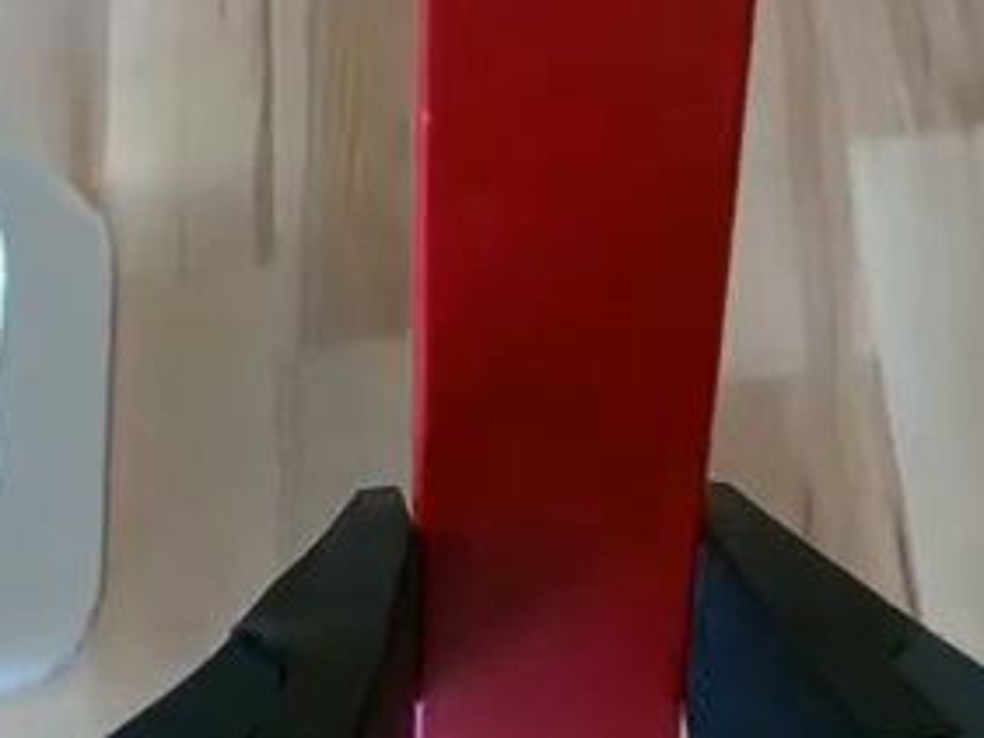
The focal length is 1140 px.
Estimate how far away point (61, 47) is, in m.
0.304
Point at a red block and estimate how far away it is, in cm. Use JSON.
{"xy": [586, 33], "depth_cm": 8.3}
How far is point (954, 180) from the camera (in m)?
0.235
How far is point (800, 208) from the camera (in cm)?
24.2
